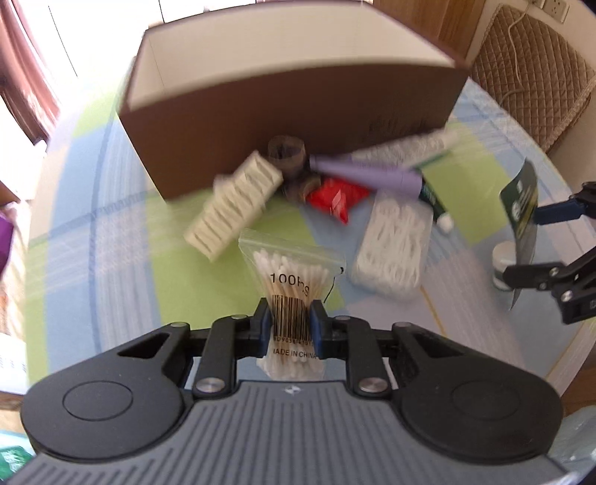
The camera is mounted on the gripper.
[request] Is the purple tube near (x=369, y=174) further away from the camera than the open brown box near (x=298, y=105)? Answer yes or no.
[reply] Yes.
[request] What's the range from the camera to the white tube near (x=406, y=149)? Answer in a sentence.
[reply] The white tube near (x=406, y=149) is at a depth of 28.1 cm.
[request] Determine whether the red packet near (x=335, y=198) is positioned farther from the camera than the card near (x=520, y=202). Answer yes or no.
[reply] Yes.
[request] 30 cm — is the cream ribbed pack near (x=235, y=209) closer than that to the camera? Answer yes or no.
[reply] Yes.
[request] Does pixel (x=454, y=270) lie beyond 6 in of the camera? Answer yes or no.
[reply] Yes.
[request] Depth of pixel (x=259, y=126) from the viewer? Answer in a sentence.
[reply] The camera sees pixel (x=259, y=126) at a depth of 21.9 cm.
